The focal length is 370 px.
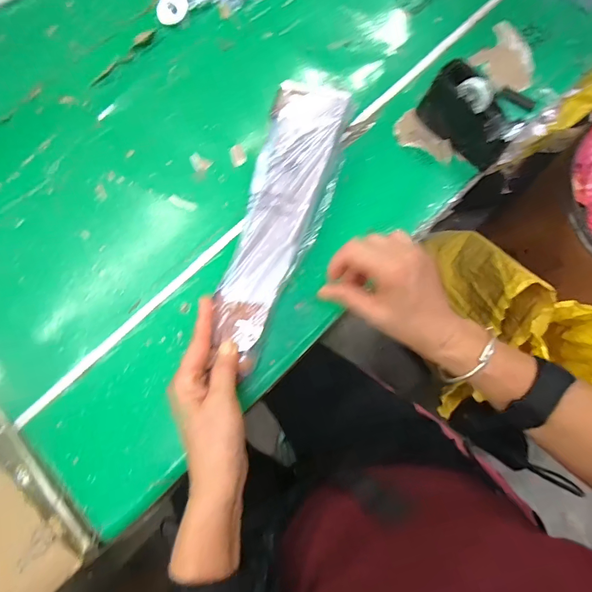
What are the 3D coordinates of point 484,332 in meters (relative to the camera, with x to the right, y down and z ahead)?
(0.172, 0.033, 0.337)

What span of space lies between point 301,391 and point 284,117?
36.4 centimetres

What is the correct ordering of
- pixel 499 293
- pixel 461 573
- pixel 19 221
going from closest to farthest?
1. pixel 461 573
2. pixel 19 221
3. pixel 499 293

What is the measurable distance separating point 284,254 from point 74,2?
46.5 centimetres

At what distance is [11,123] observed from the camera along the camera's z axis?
0.464 meters

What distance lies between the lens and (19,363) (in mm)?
398

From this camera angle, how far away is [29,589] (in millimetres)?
346

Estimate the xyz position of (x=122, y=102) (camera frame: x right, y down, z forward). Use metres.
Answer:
(-0.218, -0.243, 0.465)

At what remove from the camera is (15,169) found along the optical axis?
44.8cm

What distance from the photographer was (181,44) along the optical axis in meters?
0.479

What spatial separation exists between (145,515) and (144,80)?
1.665 ft

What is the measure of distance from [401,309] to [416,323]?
1.8 centimetres

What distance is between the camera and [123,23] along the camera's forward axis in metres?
0.486

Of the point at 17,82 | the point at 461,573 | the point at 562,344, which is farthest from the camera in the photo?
the point at 562,344

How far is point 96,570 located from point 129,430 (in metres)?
0.287

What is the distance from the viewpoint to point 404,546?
0.965ft

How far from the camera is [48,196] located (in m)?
0.440

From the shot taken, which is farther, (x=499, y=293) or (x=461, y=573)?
(x=499, y=293)

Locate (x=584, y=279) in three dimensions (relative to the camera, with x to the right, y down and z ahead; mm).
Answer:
(850, -49, 1088)

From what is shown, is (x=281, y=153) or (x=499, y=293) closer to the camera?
(x=281, y=153)

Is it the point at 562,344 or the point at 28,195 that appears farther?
the point at 562,344

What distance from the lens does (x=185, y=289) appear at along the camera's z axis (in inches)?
16.49

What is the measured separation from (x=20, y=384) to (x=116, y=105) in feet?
1.140
